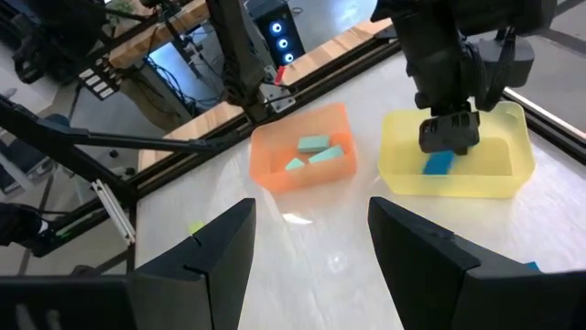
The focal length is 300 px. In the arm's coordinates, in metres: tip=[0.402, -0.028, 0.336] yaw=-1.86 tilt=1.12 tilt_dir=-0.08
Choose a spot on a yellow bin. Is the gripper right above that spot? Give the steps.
Yellow bin: at (499, 176)
Where the gripper would land: below the image
Offset right in the image: about 0.151 m
Offset up in the image: about 0.173 m
Image right, in the arm's axes = (cos(yaw), sin(yaw)) = (cos(-1.86), sin(-1.86)) = (-0.285, -0.958)
Image up, in the arm's axes = (-sin(yaw), cos(yaw)) = (0.958, -0.285)
Move = offset right * image right + offset up * image up = 0.151 * (-0.285, -0.958) + 0.173 * (0.958, -0.285) = (0.123, -0.194) m
New position = tip + move = (0.402, -0.028) + (0.123, -0.194) = (0.525, -0.222) m
Distance to move = sqrt(0.123^2 + (-0.194)^2) = 0.230 m
Lined up (within 0.02 m)? 0.230 >= 0.02, so no
